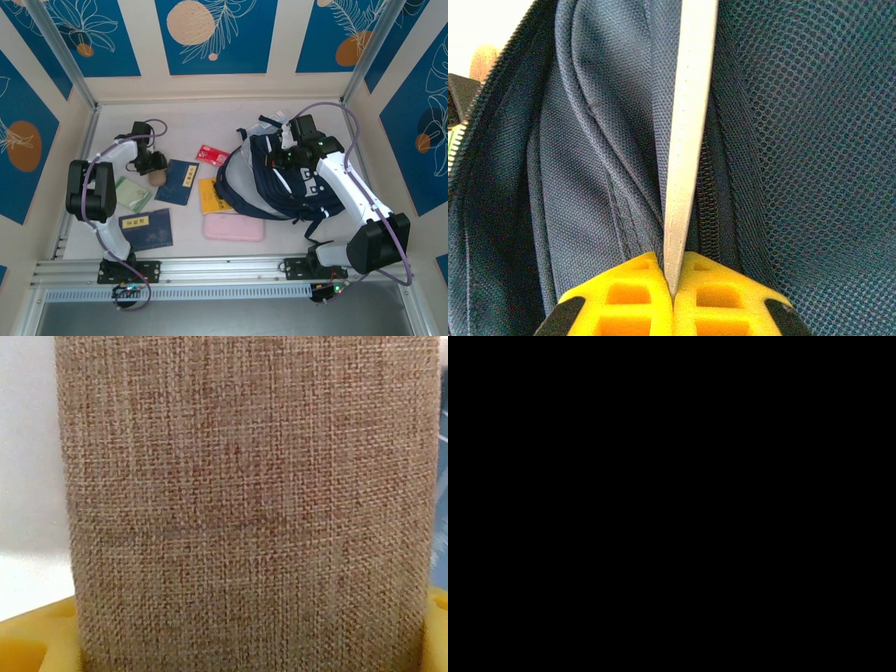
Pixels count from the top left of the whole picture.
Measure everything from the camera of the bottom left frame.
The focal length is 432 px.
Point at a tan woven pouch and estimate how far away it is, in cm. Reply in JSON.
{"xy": [249, 464], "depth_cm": 5.9}
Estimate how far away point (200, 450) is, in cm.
5.8
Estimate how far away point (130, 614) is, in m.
0.061
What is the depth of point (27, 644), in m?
0.071
